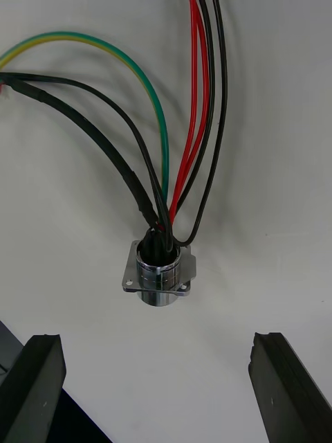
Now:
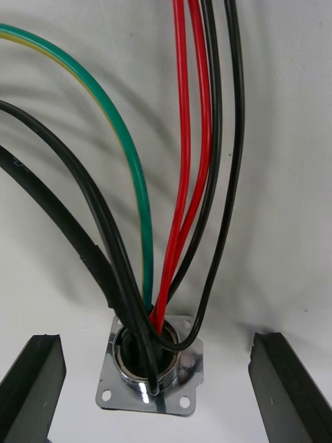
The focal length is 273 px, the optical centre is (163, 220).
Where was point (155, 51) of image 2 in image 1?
[176, 58]
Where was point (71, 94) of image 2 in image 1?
[120, 82]
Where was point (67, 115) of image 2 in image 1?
[116, 95]
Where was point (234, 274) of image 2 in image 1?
[219, 208]
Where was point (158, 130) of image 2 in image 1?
[174, 106]
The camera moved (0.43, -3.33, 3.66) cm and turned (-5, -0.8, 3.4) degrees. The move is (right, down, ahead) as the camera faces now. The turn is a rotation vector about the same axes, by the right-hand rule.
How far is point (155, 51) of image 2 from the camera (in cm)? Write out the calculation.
In image 1: (176, 58)
Lens distortion: small
Corrected for the turn = (176, 58) rotated by (5, 0.8, -3.4) degrees = (170, 23)
Shift in y = 23 - 51 = -28 px
Pixels from centre = 23 - 220 = -197 px
Depth = (focal length · move down - pixels from centre · move ahead) / shift = (273 · (-3.33) - (-197) · 3.66) / (-28) = (-909.09 - (-721.02)) / (-28) = -188.07 / (-28) = 6.7 cm
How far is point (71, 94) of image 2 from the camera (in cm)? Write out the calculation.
In image 1: (120, 82)
Lens distortion: small
Corrected for the turn = (120, 82) rotated by (5, 0.8, -3.4) degrees = (113, 54)
Shift in x = 113 - 71 = 42 px
Pixels from centre = 113 - 163 = -50 px
Depth = (focal length · move right - pixels from centre · move ahead) / shift = (273 · 0.43 - (-50) · 3.66) / 42 = (117.39 - (-183)) / 42 = 300.39 / 42 = 7.2 cm
